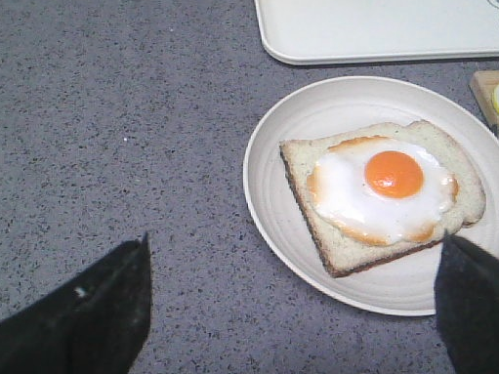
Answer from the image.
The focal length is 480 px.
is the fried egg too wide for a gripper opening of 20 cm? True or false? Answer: False.
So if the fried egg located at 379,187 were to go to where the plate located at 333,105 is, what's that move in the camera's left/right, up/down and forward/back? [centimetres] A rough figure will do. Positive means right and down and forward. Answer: [-3, -6, +6]
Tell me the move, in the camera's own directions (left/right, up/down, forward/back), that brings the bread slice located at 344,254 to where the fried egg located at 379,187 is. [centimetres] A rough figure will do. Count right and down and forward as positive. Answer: [+3, -4, +2]
